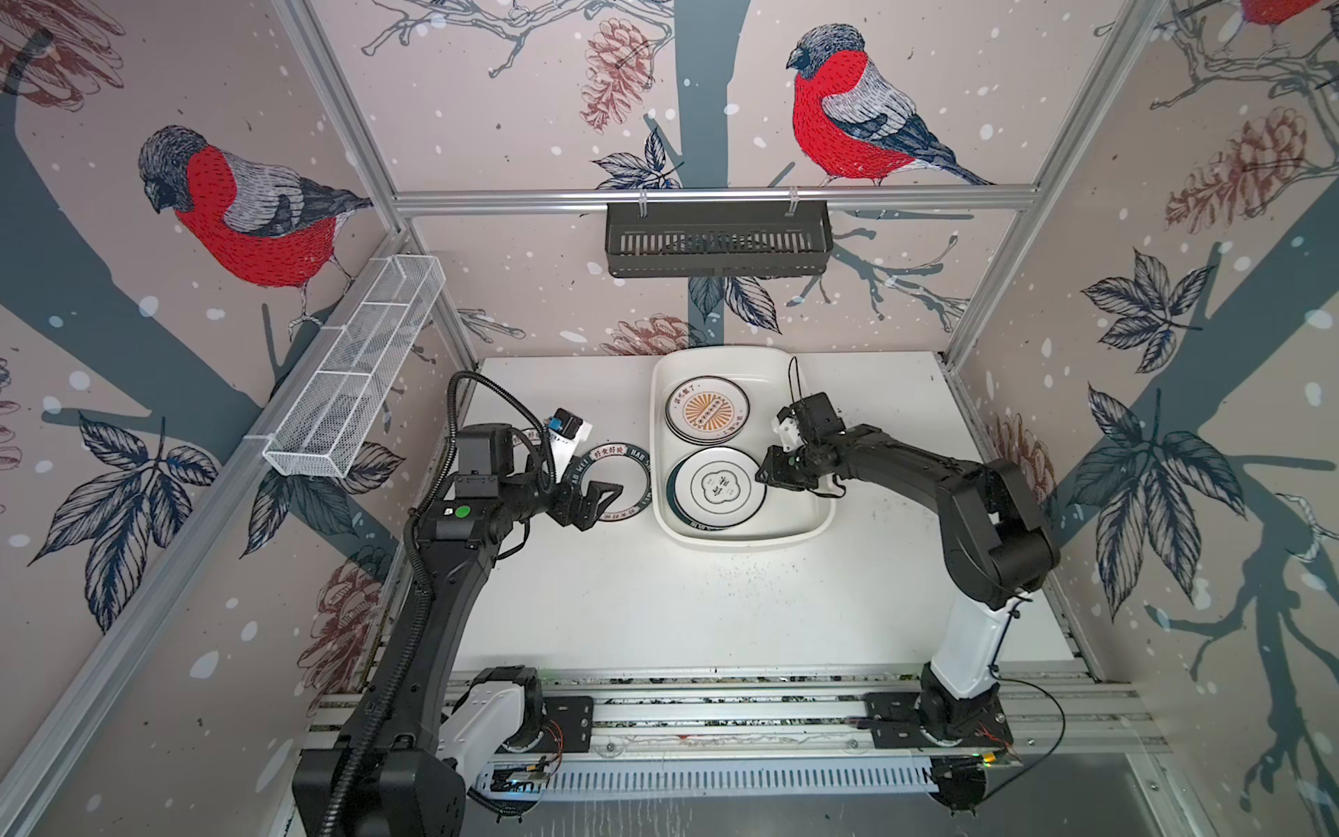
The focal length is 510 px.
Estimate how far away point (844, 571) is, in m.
0.90
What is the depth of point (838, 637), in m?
0.84
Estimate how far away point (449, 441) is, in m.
0.58
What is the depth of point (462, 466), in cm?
58.5
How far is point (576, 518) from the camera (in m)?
0.69
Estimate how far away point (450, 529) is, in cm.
52.8
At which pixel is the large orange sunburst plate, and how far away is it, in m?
(701, 411), 1.105 m
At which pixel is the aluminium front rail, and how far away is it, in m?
(742, 705), 0.779 m
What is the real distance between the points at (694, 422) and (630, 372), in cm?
24.0
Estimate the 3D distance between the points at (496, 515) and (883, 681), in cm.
66.7
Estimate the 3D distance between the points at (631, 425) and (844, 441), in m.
0.53
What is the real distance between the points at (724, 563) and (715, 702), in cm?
21.7
